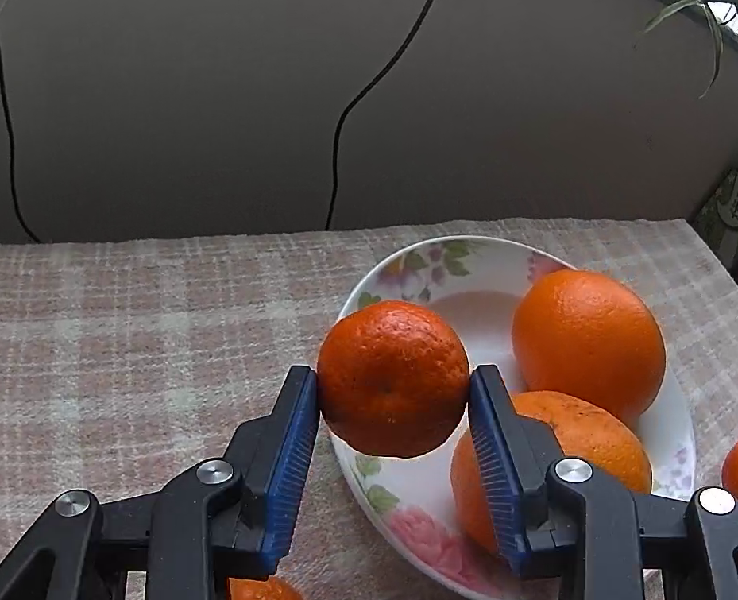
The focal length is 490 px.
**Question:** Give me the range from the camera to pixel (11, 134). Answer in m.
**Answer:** 0.245 m

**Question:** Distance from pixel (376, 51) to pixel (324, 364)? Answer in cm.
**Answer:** 27.2 cm

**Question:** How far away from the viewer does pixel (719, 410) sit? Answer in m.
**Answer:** 0.257 m

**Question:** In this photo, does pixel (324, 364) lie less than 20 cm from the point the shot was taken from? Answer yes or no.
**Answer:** yes

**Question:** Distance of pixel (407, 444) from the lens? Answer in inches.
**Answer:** 4.6 in

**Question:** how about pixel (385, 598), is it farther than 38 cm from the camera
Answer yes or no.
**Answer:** no

